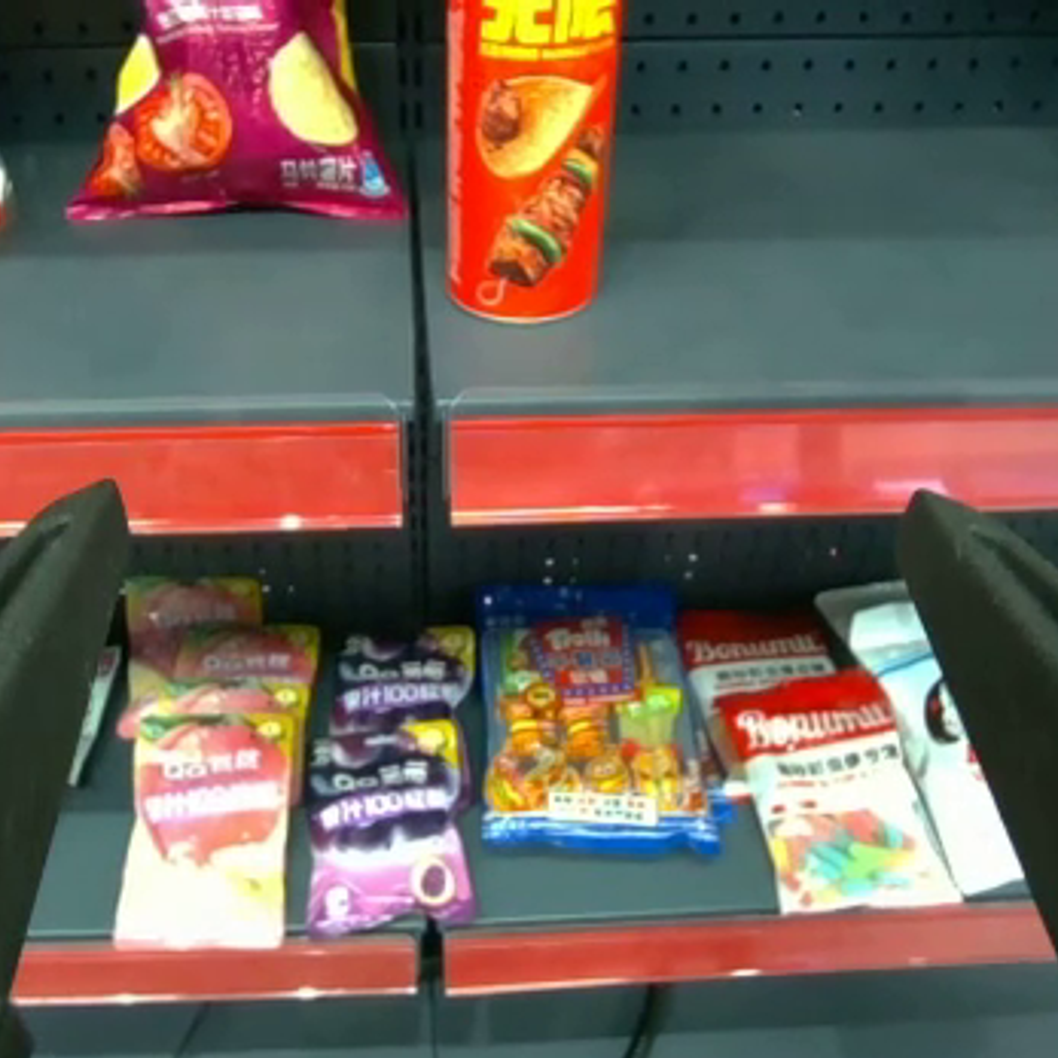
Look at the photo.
width of the sweet packets in millimetres?
151 mm.
